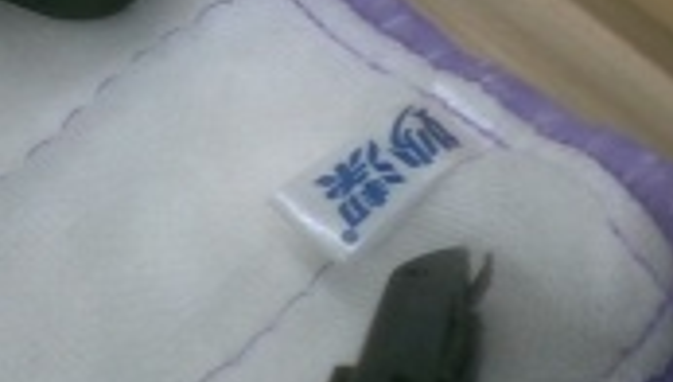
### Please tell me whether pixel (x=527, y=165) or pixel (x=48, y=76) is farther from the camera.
pixel (x=48, y=76)

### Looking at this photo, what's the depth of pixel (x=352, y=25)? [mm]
110 mm

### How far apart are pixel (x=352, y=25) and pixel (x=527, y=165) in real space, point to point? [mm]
31 mm

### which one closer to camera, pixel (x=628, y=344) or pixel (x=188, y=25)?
pixel (x=628, y=344)

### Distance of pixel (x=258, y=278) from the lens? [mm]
97 mm

